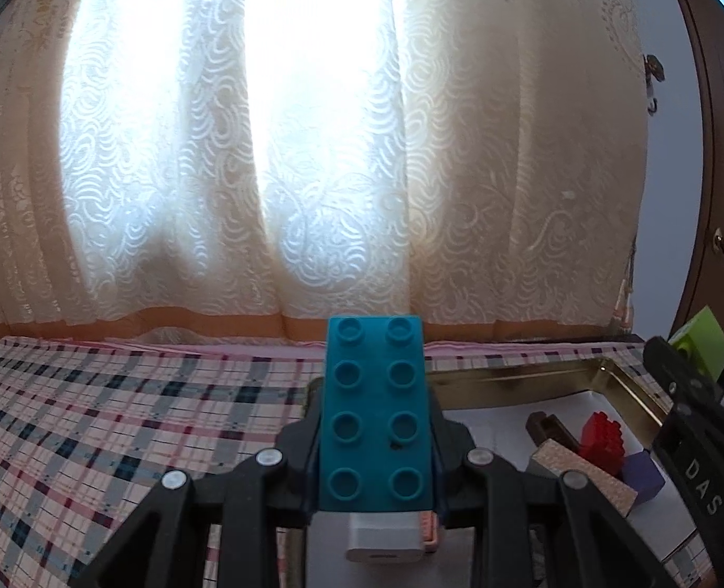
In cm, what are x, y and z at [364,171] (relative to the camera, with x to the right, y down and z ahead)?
(0.1, -11.2, 27.8)

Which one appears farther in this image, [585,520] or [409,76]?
[409,76]

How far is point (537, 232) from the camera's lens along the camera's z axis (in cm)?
31.1

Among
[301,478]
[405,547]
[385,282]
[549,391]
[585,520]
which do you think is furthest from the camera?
[385,282]

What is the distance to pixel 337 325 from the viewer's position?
10.1 cm

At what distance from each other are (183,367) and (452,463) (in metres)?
0.323

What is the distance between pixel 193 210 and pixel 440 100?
0.272m

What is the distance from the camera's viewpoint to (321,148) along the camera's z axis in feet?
0.884

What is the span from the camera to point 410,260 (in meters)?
0.332

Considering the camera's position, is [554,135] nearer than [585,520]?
No

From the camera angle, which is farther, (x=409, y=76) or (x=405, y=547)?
(x=409, y=76)

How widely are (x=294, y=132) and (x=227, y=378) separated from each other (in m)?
0.247

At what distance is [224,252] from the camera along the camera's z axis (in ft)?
1.008

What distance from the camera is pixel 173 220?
31.2cm

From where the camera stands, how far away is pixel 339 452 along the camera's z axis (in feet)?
0.260

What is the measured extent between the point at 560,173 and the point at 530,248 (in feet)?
0.306

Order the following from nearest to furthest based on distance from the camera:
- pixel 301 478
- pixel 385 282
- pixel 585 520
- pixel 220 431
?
pixel 585 520 < pixel 301 478 < pixel 220 431 < pixel 385 282

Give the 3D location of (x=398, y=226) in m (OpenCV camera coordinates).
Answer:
(0.035, -0.066, 0.304)

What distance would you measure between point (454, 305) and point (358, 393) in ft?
0.927

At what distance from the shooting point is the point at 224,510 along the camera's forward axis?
54 mm

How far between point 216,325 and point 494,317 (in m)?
0.332

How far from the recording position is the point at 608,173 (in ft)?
0.906

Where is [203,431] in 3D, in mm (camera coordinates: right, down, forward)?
(-136, 113, 229)
